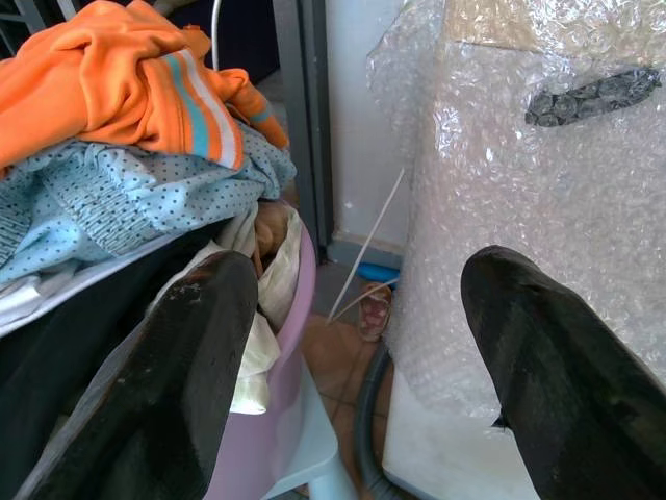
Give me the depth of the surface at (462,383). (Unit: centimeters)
Depth: 32.2 centimeters.
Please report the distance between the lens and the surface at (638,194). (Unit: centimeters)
Estimated at 20.2 centimeters.
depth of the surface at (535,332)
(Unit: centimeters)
Roughly 7.0 centimeters from the viewpoint.
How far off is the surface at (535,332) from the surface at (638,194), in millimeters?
It comes to 177 millimeters.
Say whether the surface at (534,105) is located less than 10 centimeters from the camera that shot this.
No.
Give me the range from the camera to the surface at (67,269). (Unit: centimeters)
Estimated at 23.4 centimeters.
